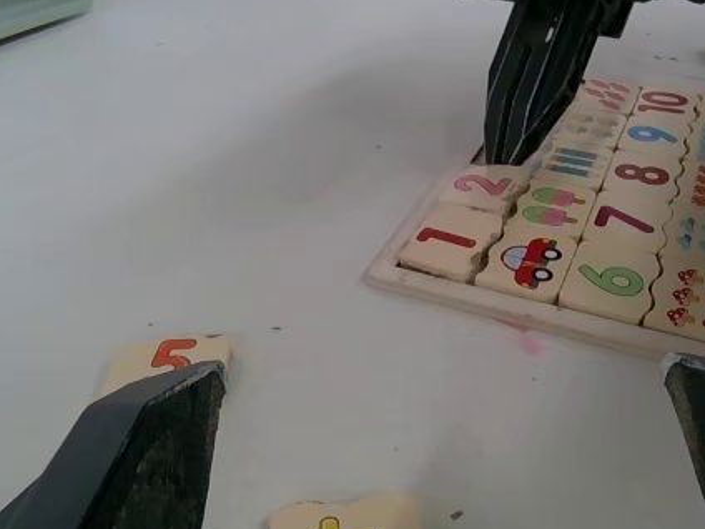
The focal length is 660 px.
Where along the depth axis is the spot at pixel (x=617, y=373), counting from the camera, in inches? Looks like 7.2 inches.
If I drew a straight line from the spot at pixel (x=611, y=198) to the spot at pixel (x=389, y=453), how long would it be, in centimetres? Roughly 14.2 centimetres.
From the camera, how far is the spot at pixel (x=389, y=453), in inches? Looks like 6.6 inches.
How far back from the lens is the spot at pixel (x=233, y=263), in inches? The depth is 9.3 inches.
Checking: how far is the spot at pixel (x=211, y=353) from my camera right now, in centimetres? 19.5 centimetres.
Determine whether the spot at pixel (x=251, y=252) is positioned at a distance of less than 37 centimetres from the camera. yes
